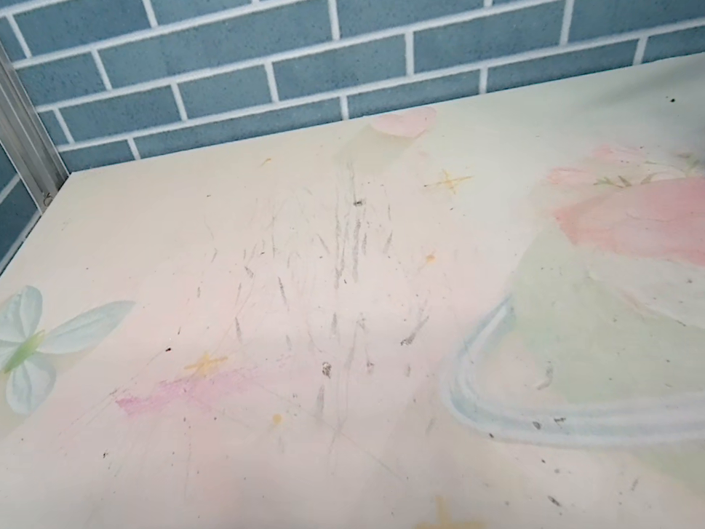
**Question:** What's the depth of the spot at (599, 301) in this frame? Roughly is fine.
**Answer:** 253 millimeters.

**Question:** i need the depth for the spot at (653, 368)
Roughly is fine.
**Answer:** 224 millimeters.

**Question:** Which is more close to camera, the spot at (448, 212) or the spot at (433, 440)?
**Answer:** The spot at (433, 440).

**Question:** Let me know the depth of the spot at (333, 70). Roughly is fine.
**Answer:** 442 millimeters.

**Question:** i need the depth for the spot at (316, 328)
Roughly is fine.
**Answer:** 258 millimeters.

